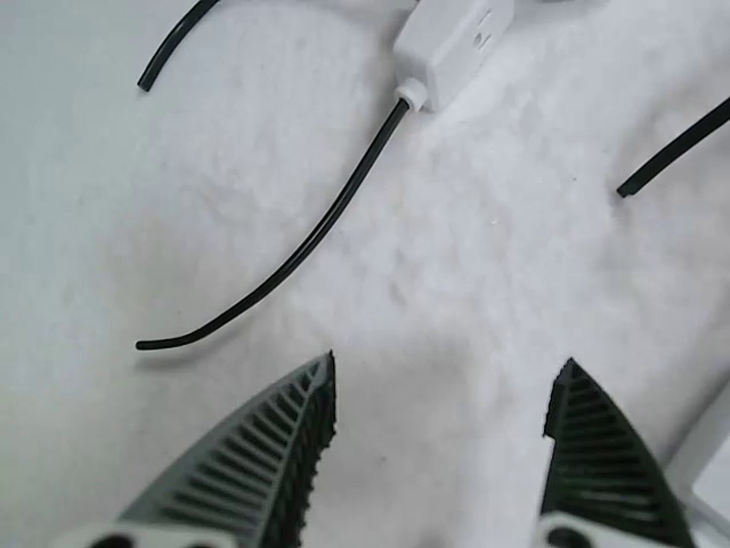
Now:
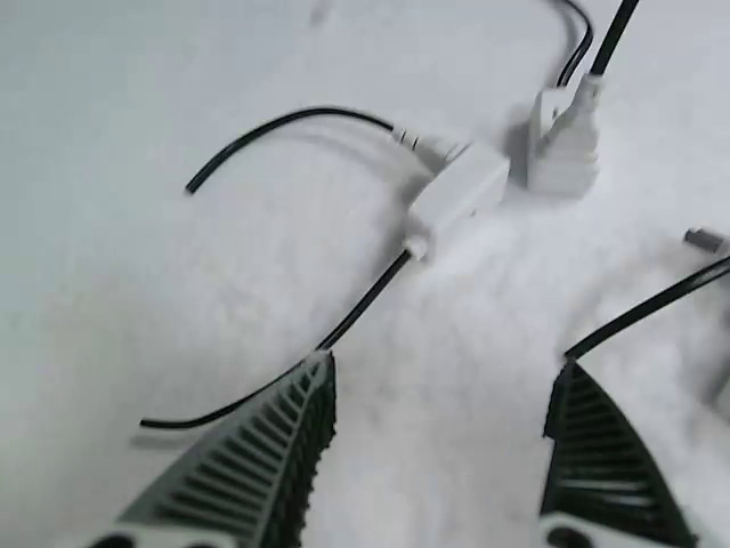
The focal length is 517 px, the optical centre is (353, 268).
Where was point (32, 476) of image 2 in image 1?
[36, 420]
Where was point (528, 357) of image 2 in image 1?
[571, 200]
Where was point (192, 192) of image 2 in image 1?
[146, 89]
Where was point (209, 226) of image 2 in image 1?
[174, 122]
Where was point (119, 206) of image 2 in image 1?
[74, 119]
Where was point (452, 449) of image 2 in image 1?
[488, 321]
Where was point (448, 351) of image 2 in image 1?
[471, 210]
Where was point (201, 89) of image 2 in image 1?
out of view
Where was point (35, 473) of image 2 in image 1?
[38, 416]
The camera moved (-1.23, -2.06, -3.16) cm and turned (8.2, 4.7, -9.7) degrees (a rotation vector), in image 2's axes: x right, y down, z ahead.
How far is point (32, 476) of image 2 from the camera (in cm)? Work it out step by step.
Same point in image 1: (36, 420)
Lens distortion: small
With the camera's turn undone = (36, 420) rotated by (-8.2, -4.7, 9.7) degrees = (-74, 449)
Parallax in x = -74 - 32 = -106 px
Pixels from centre = -74 - 353 = -427 px
Depth = (focal length × move right - pixels from centre × move ahead) / parallax = (517 × (-1.23) - (-427) × (-3.16)) / (-106) = (-635.91 - 1349.32) / (-106) = -1985.23 / (-106) = 18.7 cm
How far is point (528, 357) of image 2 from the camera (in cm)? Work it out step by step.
Same point in image 1: (571, 200)
Lens distortion: small
With the camera's turn undone = (571, 200) rotated by (-8.2, -4.7, 9.7) degrees = (524, 308)
Parallax in y = 308 - 357 = -49 px
Pixels from centre = 308 - 268 = 40 px
Depth = (focal length × move down - pixels from centre × move ahead) / parallax = (517 × (-2.06) - 40 × (-3.16)) / (-49) = (-1065.02 - (-126.4)) / (-49) = -938.62 / (-49) = 19.2 cm
